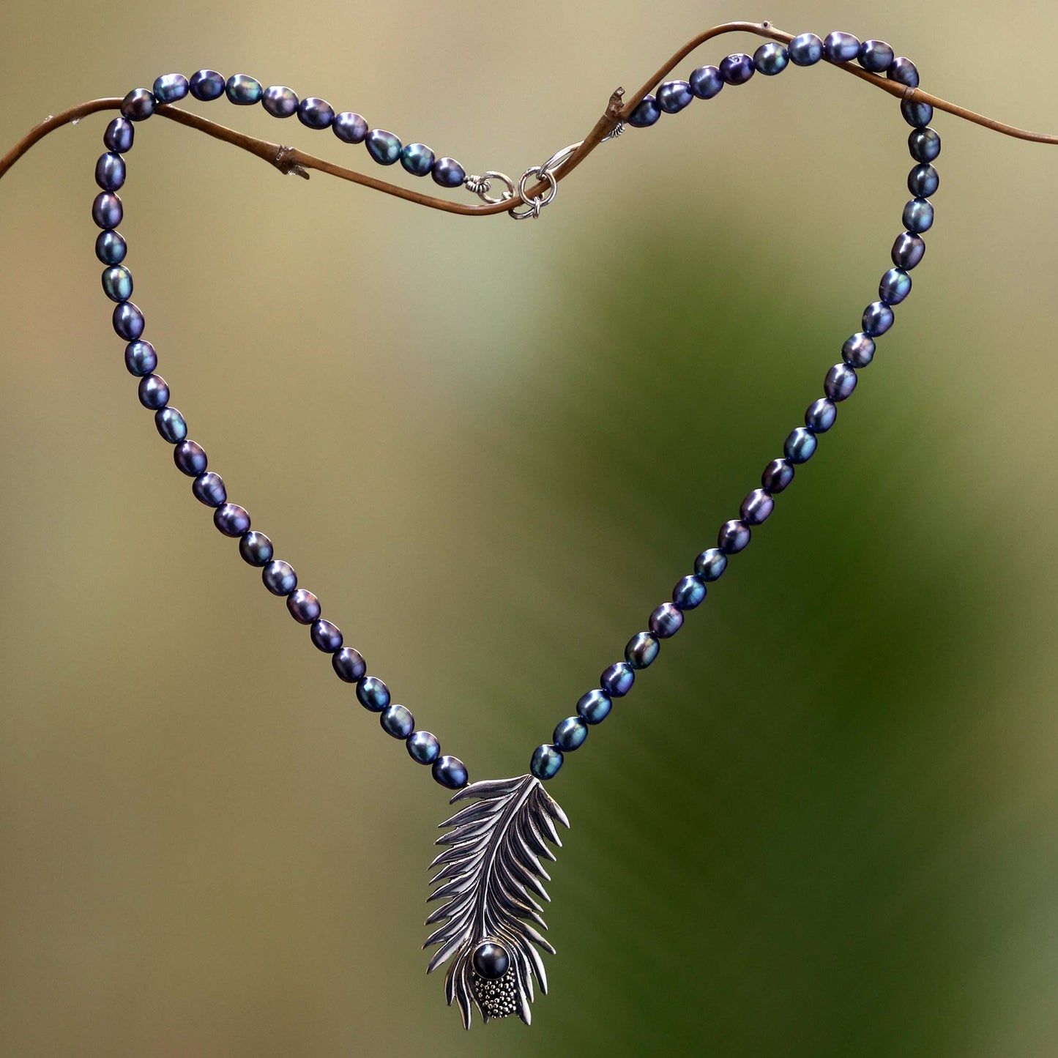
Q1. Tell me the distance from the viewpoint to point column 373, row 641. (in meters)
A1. about 0.40 meters

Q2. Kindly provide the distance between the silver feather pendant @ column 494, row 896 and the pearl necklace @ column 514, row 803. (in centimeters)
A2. about 2 centimeters

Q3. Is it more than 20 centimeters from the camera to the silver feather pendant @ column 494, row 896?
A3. yes

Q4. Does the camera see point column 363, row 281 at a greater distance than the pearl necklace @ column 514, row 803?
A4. yes

